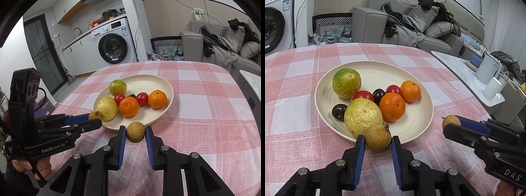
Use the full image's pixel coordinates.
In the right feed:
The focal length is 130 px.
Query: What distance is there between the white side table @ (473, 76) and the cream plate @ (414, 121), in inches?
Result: 33.3
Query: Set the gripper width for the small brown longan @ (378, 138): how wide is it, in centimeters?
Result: 2.5
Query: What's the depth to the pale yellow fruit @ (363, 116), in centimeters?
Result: 13.3
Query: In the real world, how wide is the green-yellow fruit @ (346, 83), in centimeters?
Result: 4.6
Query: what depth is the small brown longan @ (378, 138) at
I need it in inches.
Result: 4.4
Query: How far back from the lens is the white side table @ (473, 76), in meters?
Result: 0.701
